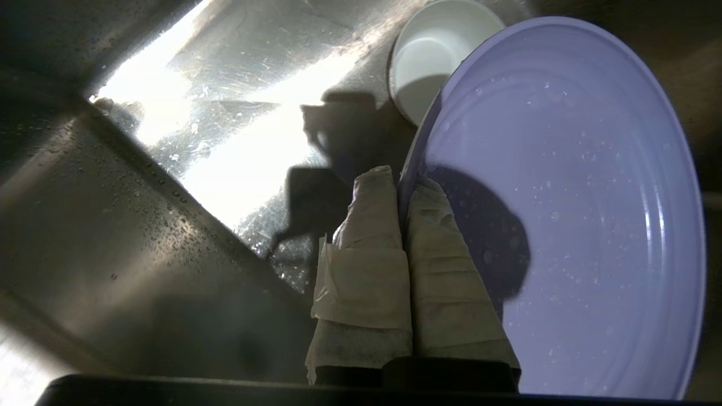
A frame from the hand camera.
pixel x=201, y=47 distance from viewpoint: 31.4 centimetres
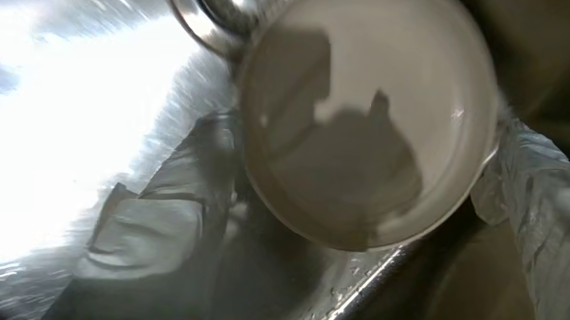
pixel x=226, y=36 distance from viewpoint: 29.5 centimetres
